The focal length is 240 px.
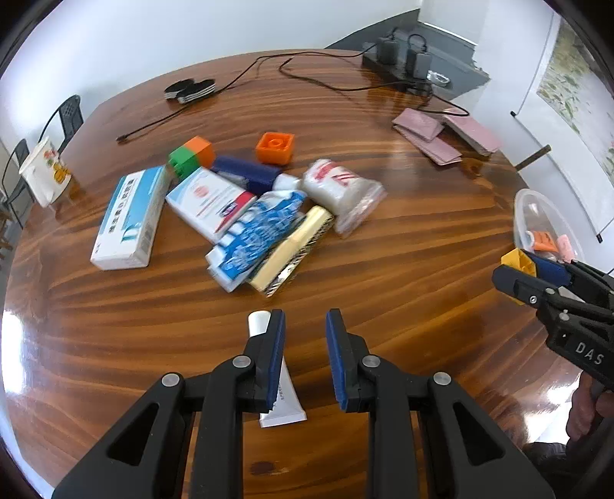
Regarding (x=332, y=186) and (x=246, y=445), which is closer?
(x=246, y=445)

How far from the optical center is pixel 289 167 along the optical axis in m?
0.235

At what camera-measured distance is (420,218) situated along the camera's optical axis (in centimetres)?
21.0

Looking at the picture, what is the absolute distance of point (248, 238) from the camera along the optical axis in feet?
0.511

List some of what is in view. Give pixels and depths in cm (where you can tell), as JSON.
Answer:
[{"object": "green-orange block", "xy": [192, 156], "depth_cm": 20.1}, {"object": "printed cup", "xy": [46, 173]}, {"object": "white tube", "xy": [284, 399], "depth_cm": 12.8}, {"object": "orange brick", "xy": [275, 148], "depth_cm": 22.2}, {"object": "wooden table", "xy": [403, 261], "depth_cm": 18.7}]

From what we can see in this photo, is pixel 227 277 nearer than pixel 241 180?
Yes

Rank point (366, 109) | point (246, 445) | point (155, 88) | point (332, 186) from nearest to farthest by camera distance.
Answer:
point (246, 445)
point (332, 186)
point (366, 109)
point (155, 88)

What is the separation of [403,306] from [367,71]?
545mm

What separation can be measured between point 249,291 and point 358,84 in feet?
1.449

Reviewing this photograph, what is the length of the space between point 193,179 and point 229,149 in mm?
81

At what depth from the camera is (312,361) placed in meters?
0.150

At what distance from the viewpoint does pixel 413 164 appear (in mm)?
248

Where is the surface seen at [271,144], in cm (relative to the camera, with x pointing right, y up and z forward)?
(-3.2, 11.5, 22.2)

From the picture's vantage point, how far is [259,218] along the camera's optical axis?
16.5cm

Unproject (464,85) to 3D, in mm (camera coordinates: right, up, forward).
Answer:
(916, 970, 818)

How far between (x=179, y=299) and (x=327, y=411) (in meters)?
0.139

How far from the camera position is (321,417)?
0.432ft

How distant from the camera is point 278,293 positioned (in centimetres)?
17.3
